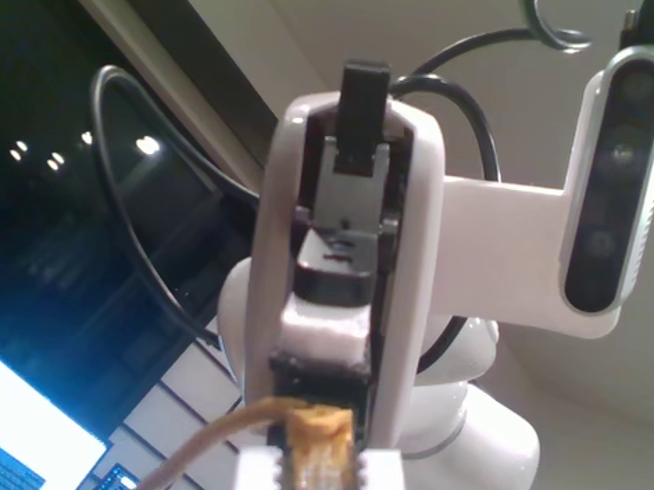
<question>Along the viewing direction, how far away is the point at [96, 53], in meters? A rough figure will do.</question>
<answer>roughly 2.76 m</answer>
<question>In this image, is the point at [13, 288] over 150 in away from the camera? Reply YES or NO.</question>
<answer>NO</answer>
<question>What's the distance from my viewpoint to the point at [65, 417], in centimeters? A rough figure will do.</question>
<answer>roughly 235 cm</answer>
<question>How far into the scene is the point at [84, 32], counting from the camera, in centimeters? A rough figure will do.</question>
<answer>roughly 271 cm</answer>
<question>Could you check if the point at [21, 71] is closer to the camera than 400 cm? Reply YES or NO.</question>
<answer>YES</answer>
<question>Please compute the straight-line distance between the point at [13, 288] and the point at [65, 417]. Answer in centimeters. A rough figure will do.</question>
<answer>roughly 53 cm</answer>
